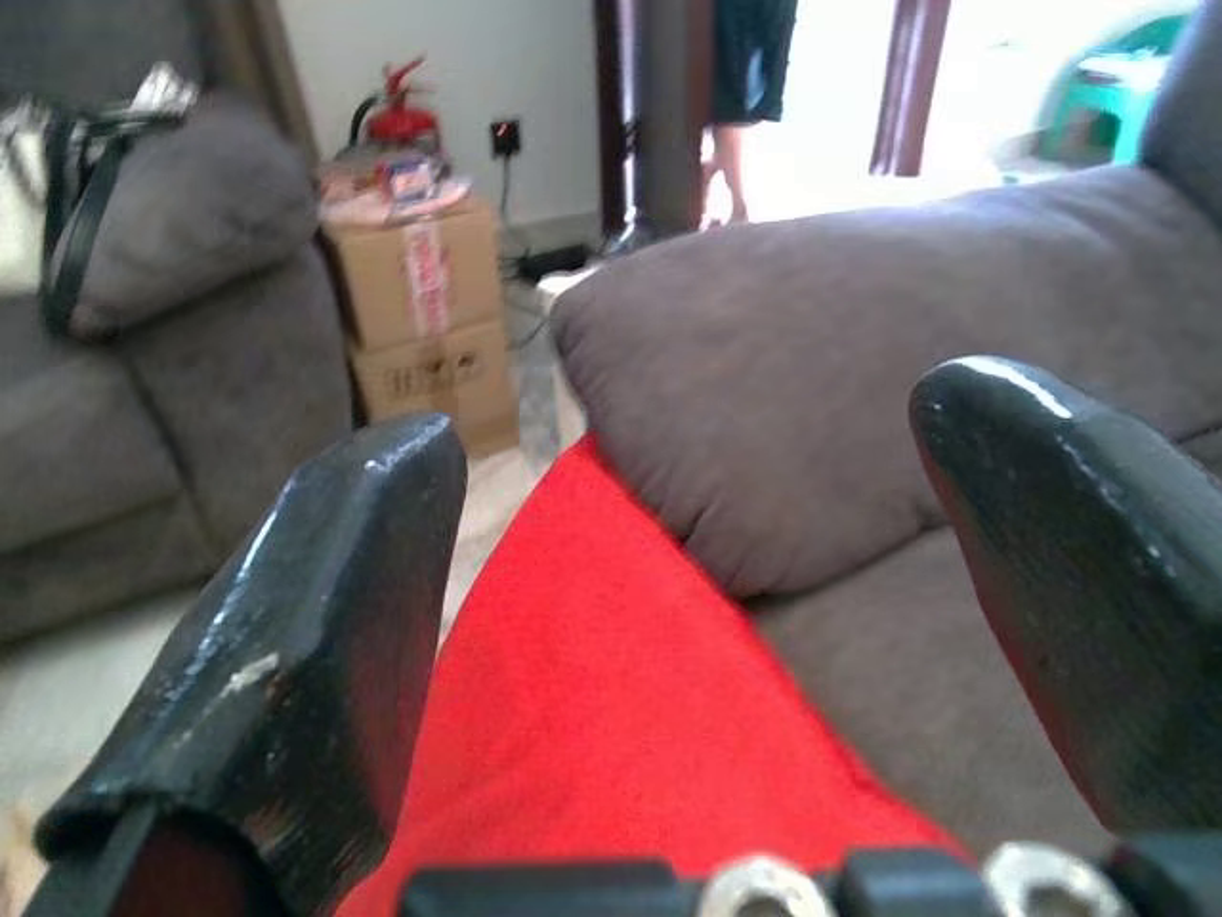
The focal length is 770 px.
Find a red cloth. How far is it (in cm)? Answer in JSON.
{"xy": [613, 715], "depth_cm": 35.4}
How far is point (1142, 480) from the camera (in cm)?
6.6
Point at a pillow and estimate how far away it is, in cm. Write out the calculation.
Location: (252, 191)
Edge pixels: (94, 243), (299, 154)
Size in pixels = √((299 - 94)² + (243 - 154)²) = 223 px
Actual size ≈ 23.0 cm
Distance from the camera = focal length · actual size / size in pixels = 770 · 23.0 / 223 = 79.4 cm
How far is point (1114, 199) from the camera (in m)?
0.61
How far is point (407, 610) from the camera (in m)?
0.07
